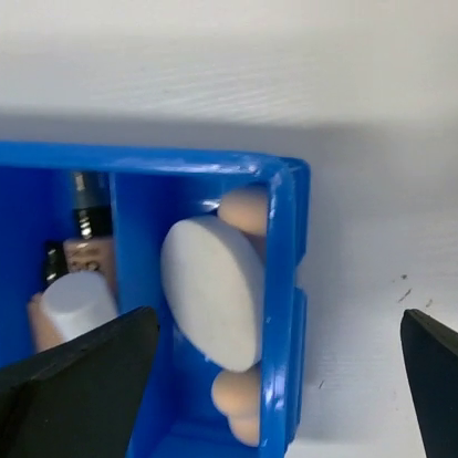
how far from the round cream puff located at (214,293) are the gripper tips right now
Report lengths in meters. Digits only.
0.089
